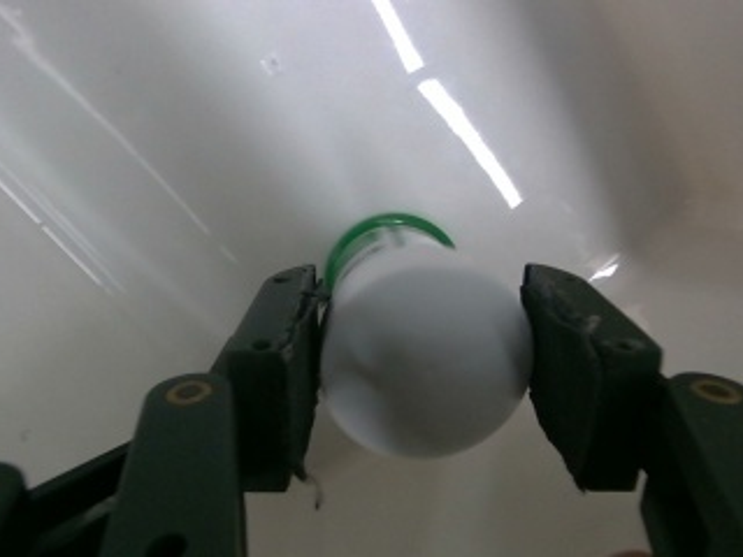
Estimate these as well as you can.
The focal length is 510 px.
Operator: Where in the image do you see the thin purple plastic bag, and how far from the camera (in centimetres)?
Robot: no thin purple plastic bag visible
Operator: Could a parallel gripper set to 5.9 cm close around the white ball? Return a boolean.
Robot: true
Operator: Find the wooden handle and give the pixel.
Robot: not in view
